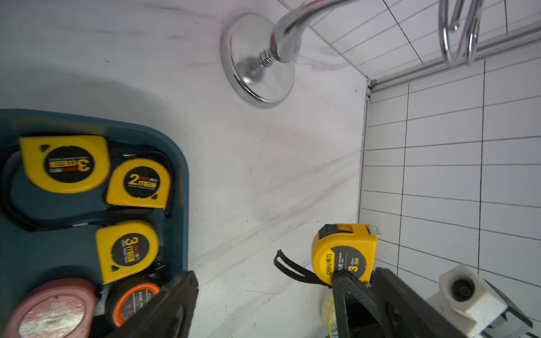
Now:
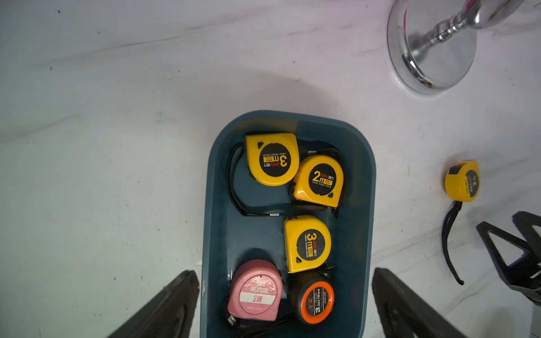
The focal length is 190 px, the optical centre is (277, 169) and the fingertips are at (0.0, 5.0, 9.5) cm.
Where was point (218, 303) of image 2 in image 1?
out of view
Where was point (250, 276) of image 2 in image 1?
[36, 302]
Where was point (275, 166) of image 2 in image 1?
[71, 171]
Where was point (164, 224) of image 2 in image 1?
out of view
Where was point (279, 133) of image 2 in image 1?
[78, 135]
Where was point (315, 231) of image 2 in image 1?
[135, 234]
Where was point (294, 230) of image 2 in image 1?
[107, 238]
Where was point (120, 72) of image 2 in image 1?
out of view
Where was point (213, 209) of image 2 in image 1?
out of view
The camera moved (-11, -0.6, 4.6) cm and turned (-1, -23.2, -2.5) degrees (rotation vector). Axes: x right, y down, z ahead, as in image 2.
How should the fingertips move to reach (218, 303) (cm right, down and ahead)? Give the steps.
Same point in image 1: out of view, so can't triangulate
Estimated depth ≈ 20.7 cm
Right of the camera ≈ -6.5 cm
Down from the camera ≈ 13.7 cm
Offset = (right, down, depth) − fingertips = (-6.5, 13.7, 20.7) − (0.0, 5.0, 9.5) = (-6.5, 8.7, 11.2) cm
Would closing now pinch that exact spot? no
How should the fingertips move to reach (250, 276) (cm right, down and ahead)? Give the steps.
Same point in image 1: (36, 302)
Lens distortion: small
With the camera's turn undone = (36, 302) rotated by (1, 23.2, 2.5) degrees = (171, 253)
Shift in x = 171 − 250 = -79 px
Pixels from centre = 171 − 277 = -106 px
Depth = (focal length × move right − pixels from centre × move ahead) ÷ shift = (190 × (-11) − (-106) × 4.6) ÷ (-79) = (-2090 − (-487.6)) ÷ (-79) = -1602.4 ÷ (-79) = 20.3 cm
Right of the camera ≈ -2.9 cm
Down from the camera ≈ 10.8 cm
Offset = (right, down, depth) − fingertips = (-2.9, 10.8, 20.3) − (0.0, 5.0, 9.5) = (-2.9, 5.8, 10.8) cm
Would closing now pinch that exact spot? no
